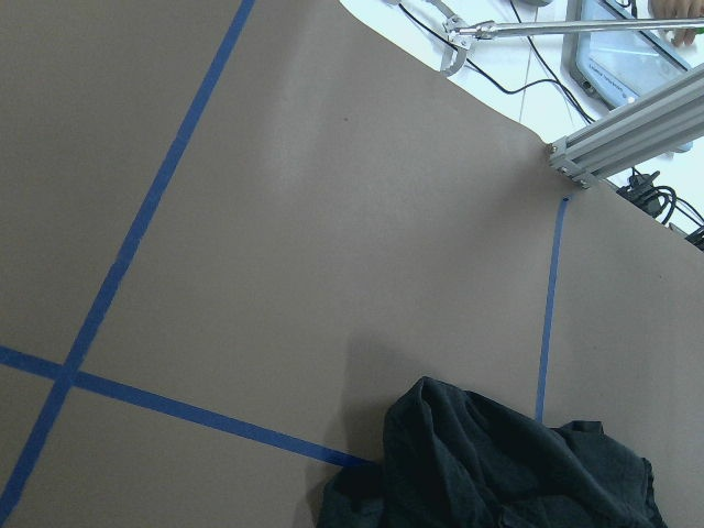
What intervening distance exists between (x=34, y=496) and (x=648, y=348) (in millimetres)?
617

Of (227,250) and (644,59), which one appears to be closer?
(227,250)

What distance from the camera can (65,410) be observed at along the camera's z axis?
1.037ft

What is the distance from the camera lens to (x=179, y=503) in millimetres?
334

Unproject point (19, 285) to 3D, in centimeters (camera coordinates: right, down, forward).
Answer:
(-21.0, 1.2, 32.1)

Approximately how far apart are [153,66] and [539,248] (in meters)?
0.414

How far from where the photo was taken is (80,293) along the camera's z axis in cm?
33.6

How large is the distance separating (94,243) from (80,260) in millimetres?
14

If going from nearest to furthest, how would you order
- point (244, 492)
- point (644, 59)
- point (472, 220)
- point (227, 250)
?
point (244, 492), point (227, 250), point (472, 220), point (644, 59)

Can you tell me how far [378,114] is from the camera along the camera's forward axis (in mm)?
494

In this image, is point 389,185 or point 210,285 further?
point 389,185

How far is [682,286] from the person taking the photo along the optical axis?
668 mm

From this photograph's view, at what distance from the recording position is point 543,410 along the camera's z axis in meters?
0.501

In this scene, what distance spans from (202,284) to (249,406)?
0.095 metres

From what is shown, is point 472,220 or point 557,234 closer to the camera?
point 472,220

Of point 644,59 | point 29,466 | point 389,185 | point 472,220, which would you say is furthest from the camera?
point 644,59

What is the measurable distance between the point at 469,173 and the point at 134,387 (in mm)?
374

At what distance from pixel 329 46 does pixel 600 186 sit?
375 mm

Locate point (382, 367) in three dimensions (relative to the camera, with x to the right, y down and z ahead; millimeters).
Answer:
(25, 85, 430)

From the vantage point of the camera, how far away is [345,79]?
1.594 feet

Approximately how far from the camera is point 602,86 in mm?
838

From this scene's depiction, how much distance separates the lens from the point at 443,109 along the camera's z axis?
53.7cm

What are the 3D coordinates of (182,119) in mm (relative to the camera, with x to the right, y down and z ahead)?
(-133, -115, 399)
